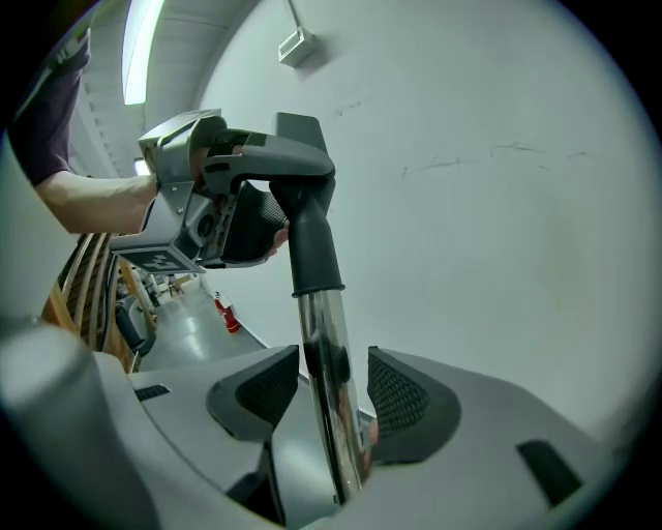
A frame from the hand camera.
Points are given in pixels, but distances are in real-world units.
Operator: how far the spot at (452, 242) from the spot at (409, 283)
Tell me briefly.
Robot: My estimate is 0.106m.
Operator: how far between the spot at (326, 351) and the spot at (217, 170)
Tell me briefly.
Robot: Straight line: 0.159m.
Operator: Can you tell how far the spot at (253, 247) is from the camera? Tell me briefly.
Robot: Depth: 0.139m.
